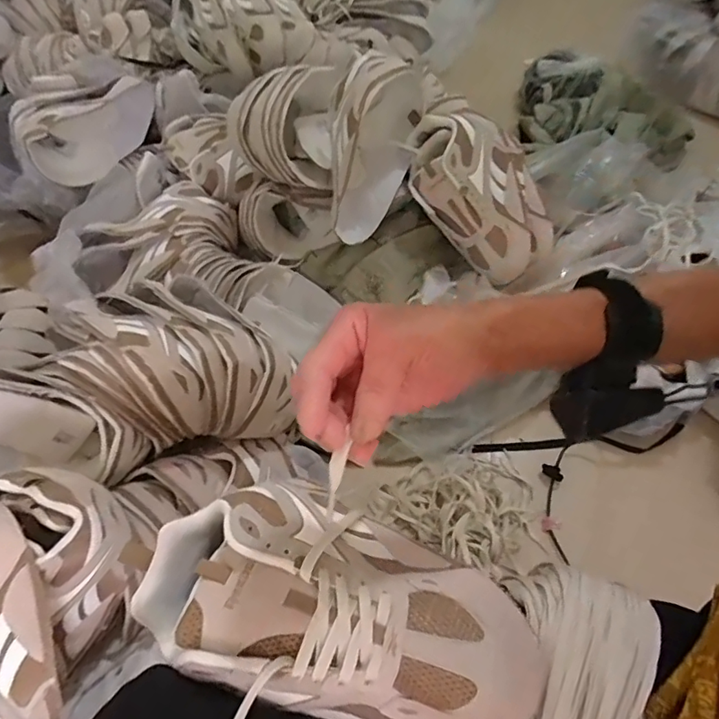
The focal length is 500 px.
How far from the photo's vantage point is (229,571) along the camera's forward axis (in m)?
0.339

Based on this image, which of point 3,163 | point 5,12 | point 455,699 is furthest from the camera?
point 5,12

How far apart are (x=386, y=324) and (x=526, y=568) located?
0.585 meters

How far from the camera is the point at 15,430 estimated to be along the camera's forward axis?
24.75 inches

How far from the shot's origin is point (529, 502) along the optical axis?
74.7 centimetres

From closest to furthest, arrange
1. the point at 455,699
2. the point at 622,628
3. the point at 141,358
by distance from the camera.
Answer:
the point at 455,699, the point at 622,628, the point at 141,358

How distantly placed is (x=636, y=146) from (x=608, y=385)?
79.1 cm

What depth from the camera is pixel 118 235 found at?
0.809 meters

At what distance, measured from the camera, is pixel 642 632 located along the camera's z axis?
337 millimetres

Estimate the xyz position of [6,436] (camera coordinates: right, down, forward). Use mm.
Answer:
(-427, 94, 628)

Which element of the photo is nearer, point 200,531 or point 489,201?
point 200,531

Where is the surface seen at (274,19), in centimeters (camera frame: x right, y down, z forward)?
(-15.8, -64.2, 96.0)

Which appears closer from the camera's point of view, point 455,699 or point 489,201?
point 455,699

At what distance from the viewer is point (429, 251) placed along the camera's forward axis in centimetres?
83.3

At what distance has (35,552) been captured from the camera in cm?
49.9

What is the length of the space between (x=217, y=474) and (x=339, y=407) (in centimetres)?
47.6

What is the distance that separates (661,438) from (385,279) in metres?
0.521

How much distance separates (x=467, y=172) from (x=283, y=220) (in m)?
0.382

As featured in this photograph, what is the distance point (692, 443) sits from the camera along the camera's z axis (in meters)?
0.801

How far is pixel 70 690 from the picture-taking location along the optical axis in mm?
602

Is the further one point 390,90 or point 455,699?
point 390,90

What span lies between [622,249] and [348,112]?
1.532 ft

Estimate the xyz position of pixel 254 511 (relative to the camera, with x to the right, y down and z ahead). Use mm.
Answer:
(-74, 107, 357)
